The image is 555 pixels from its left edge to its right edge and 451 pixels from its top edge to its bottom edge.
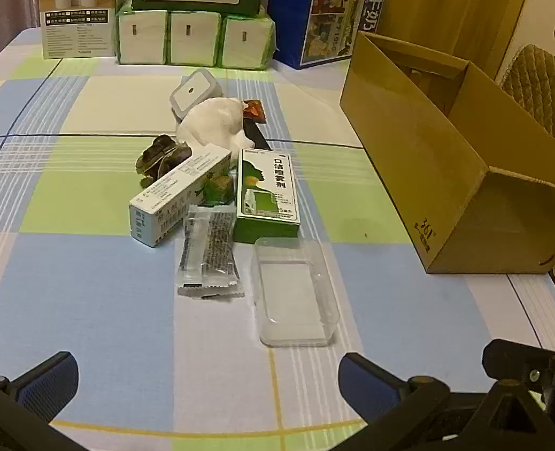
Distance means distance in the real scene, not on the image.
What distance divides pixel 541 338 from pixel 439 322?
0.14m

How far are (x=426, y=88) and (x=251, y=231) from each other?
1.439ft

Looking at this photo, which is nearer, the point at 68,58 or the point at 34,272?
the point at 34,272

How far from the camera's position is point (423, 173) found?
1.292ft

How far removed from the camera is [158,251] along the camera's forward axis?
332 millimetres

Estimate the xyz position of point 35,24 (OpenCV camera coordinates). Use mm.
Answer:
(-943, -860, 1270)

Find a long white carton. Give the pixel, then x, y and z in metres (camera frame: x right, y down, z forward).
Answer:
(177, 196), at (-0.084, -0.026, 0.332)

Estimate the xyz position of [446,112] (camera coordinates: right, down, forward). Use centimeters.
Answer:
(30.3, -20.1, 64.5)

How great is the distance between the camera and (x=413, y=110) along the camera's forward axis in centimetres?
40.3

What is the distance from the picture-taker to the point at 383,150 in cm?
47.8

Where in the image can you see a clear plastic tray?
(294, 293)

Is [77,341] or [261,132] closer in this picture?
[77,341]

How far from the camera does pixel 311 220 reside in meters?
0.40

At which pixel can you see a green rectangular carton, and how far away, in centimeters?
(267,198), 36.5 centimeters

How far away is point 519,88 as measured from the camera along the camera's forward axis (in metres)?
0.88

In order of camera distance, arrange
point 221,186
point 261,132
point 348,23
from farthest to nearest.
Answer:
1. point 348,23
2. point 261,132
3. point 221,186

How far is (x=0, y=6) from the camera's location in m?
1.16

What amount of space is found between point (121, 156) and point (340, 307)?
28.6cm

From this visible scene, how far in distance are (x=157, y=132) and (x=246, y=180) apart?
0.16 meters

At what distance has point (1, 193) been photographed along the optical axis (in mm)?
341
